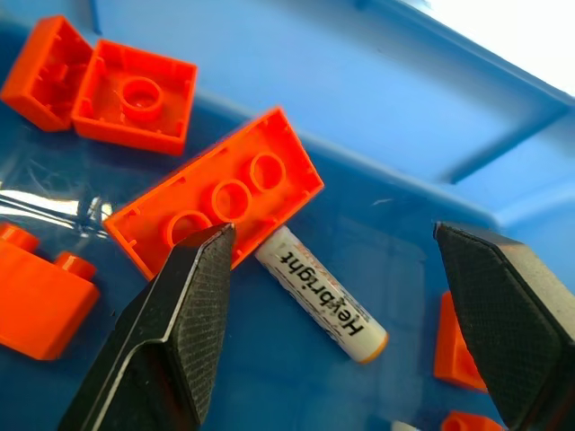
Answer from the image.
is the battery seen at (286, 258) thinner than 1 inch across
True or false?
true
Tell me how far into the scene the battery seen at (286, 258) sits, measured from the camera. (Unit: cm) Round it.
11
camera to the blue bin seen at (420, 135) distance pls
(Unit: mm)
128
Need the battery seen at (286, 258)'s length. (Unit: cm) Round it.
5
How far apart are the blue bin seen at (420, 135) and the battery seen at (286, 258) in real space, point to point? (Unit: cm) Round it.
7
